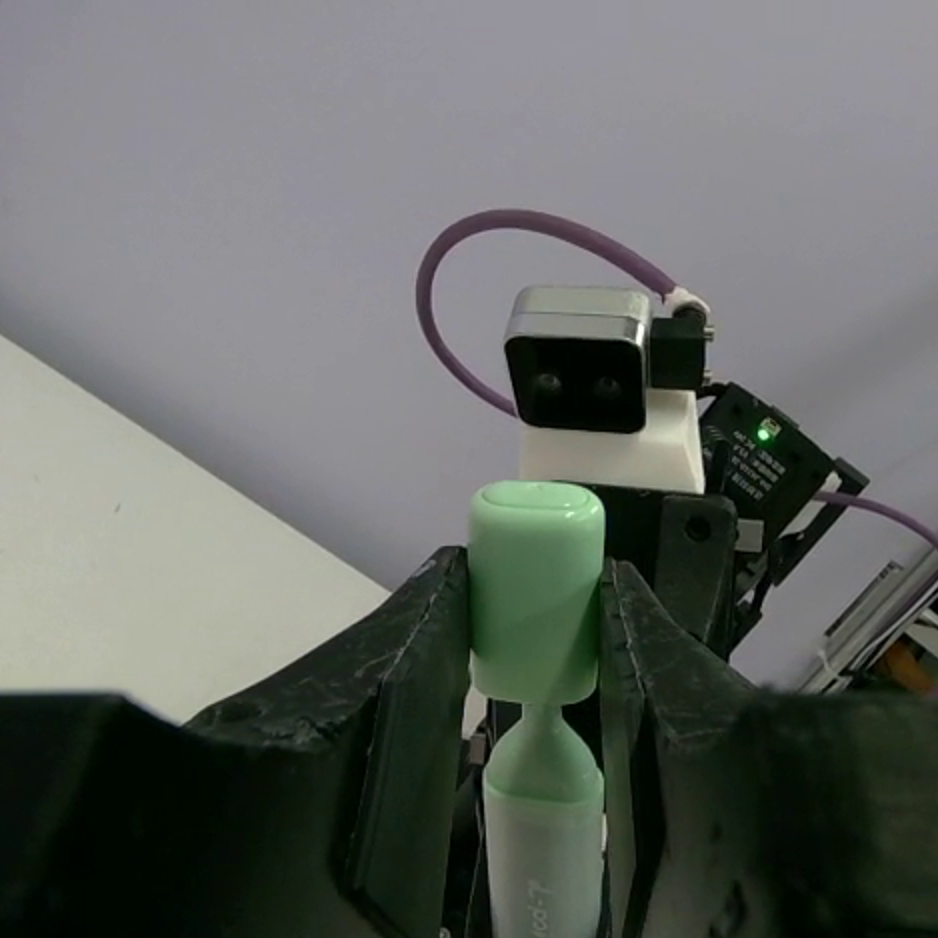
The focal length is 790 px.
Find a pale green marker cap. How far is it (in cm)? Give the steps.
Location: (537, 535)
Opposite edges: (536, 483), (536, 703)
Size in the image = 703 − 483 = 220 px
True size ≈ 3.9 cm
Distance from the camera = focal length × true size / size in the image = 790 × 3.9 / 220 = 14.0 cm
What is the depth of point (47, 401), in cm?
72.0
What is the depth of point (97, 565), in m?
0.598
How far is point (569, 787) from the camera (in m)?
0.150
